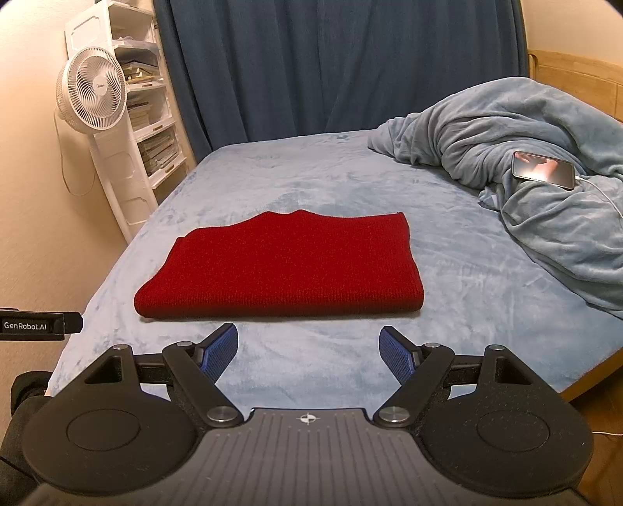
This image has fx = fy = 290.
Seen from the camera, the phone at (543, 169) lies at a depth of 466 millimetres.
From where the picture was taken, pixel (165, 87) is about 1244 millimetres away.
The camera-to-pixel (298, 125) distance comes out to 1475 millimetres.
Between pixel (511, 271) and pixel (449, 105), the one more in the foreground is pixel (511, 271).
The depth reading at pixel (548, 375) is 291 millimetres.
